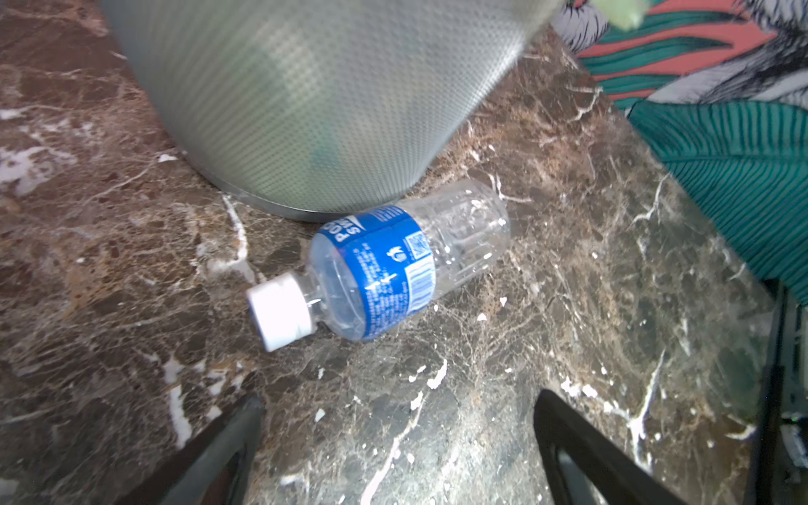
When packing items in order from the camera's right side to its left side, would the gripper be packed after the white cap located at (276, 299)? No.
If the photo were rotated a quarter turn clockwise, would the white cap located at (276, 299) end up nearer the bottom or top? Top.
